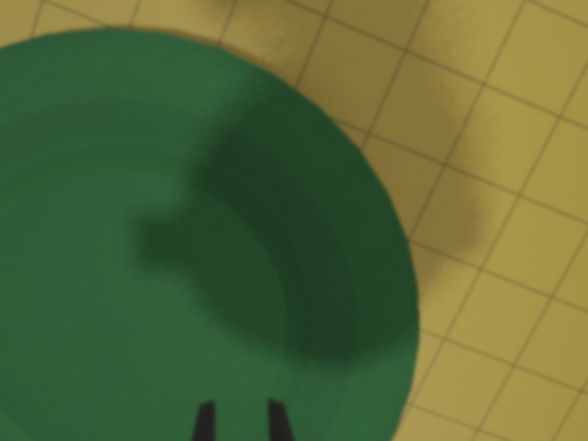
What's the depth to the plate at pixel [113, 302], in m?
0.171 metres
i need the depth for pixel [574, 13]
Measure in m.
0.177 metres
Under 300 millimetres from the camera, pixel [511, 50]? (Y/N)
Y
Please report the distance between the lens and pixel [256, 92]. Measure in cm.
15.4 centimetres
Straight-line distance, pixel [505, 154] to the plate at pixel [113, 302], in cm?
14.1 centimetres
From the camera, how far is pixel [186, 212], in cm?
16.8 centimetres
